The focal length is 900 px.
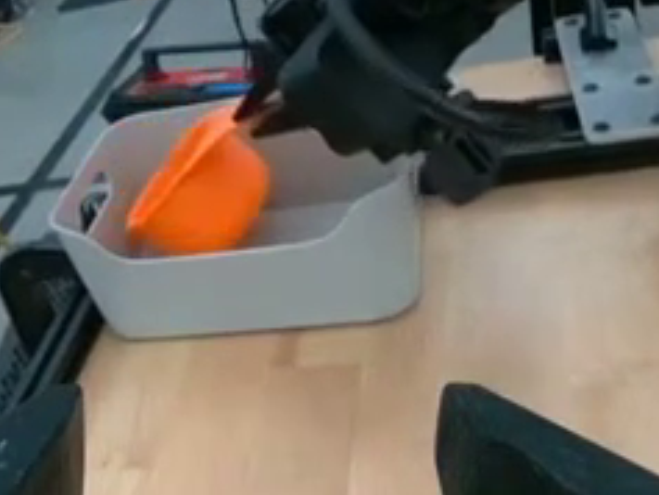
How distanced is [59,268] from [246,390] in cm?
15.6

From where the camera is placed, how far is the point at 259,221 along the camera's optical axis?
57.6cm

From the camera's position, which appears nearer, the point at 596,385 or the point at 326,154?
the point at 596,385

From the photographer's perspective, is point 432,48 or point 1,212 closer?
point 432,48

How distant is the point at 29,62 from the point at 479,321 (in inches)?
140.92

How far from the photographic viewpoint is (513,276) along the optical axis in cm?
49.1

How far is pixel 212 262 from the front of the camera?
0.46 metres

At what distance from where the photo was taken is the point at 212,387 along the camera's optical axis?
45.7 cm

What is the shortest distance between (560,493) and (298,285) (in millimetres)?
384

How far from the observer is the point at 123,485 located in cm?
41.0

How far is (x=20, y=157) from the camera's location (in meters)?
2.88

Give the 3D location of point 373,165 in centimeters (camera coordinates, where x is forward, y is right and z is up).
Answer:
(55.6, 2.4, 4.9)

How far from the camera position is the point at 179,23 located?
3659 millimetres

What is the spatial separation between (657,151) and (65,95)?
300.0 centimetres

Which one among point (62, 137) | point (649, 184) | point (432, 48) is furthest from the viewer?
point (62, 137)

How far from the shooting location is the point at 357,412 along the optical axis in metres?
0.43

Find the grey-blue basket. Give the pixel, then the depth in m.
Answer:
(323, 251), 0.449 m

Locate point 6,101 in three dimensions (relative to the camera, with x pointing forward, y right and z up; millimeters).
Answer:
(3353, -1247, 568)
